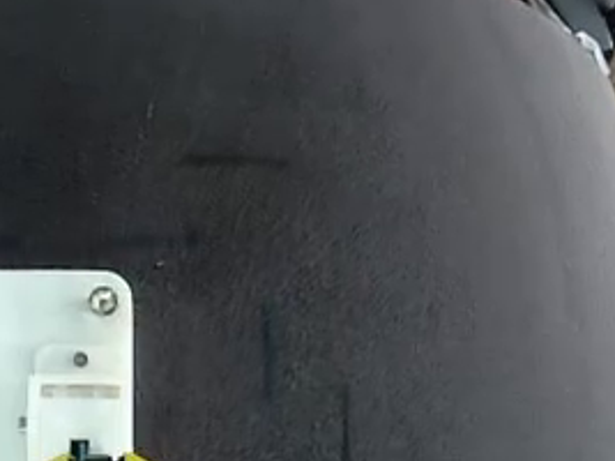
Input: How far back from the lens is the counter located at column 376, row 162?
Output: It's 21.8cm away.
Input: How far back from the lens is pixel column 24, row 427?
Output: It's 11.7cm away.
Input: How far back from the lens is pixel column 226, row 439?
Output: It's 15.5cm away.
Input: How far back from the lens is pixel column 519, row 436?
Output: It's 21.7cm away.
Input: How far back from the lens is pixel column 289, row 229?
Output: It's 18.8cm away.
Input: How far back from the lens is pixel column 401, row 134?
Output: It's 23.1cm away.
